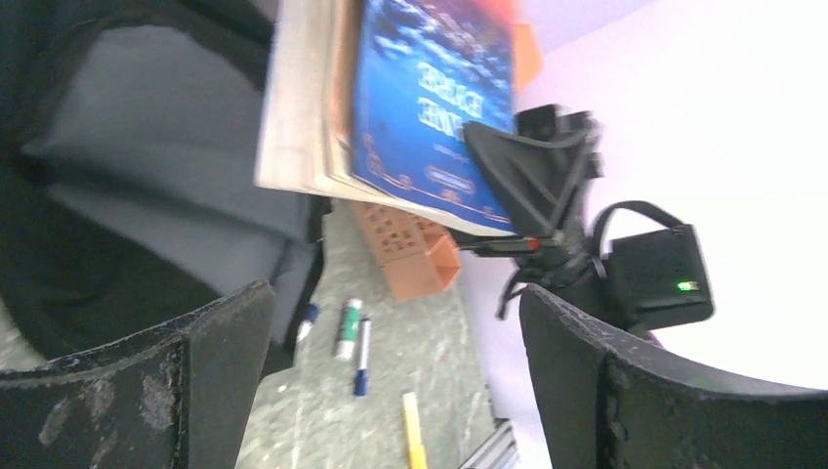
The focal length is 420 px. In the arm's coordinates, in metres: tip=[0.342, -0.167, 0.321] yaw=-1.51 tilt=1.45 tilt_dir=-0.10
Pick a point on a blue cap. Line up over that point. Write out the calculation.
Blue cap: pixel (360, 390)
Spot straight below the gripper: (80, 369)
Gap right in the image ≈ 0.316 m
Gap up in the image ≈ 0.025 m (measured parallel to the ground, though from here the point appears below the landing spot)
Image right, in the arm's axes = (cos(yaw), sin(yaw)) = (cos(-1.51), sin(-1.51)) = (0.061, -0.998)
Image up, in the arm's axes = (-sin(yaw), cos(yaw)) = (0.998, 0.061)
Move = gap right * image right + gap up * image up = 0.316 * (0.061, -0.998) + 0.025 * (0.998, 0.061) = (0.044, -0.314) m
Target = tip + move = (0.342, -0.167) + (0.044, -0.314) = (0.386, -0.481) m
Distance to move = sqrt(0.044^2 + (-0.314)^2) = 0.317 m
Lined up before moving (within 0.02 m)? 0.317 >= 0.02, so no
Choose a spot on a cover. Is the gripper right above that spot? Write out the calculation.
Cover: pixel (435, 48)
Spot straight below the gripper: (80, 369)
Gap right in the image ≈ 0.013 m
Gap up in the image ≈ 0.131 m
Image right, in the arm's axes = (cos(yaw), sin(yaw)) = (cos(-1.51), sin(-1.51)) = (0.061, -0.998)
Image up, in the arm's axes = (-sin(yaw), cos(yaw)) = (0.998, 0.061)
Move = gap right * image right + gap up * image up = 0.013 * (0.061, -0.998) + 0.131 * (0.998, 0.061) = (0.132, -0.005) m
Target = tip + move = (0.342, -0.167) + (0.132, -0.005) = (0.474, -0.172) m
Distance to move = sqrt(0.132^2 + (-0.005)^2) = 0.132 m
Lined up (within 0.02 m)? 0.132 >= 0.02, so no
